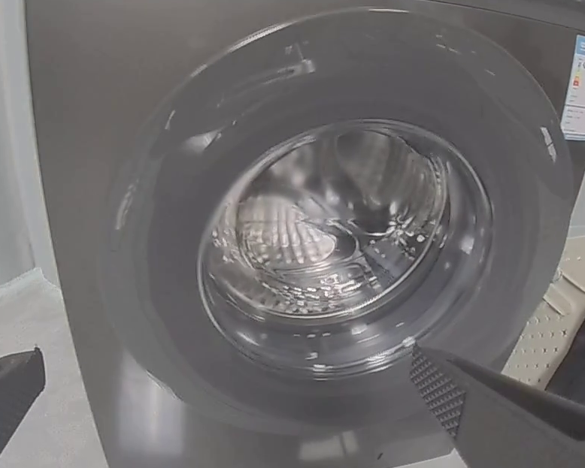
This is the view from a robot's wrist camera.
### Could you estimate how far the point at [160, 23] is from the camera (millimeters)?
261mm.

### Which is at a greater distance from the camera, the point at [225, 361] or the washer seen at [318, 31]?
It would be the point at [225, 361].

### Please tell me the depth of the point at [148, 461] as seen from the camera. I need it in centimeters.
Looks like 55.9cm.

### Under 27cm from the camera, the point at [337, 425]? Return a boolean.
false

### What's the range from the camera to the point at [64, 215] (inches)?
Depth: 13.0in.

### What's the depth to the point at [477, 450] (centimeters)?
About 8.4cm.

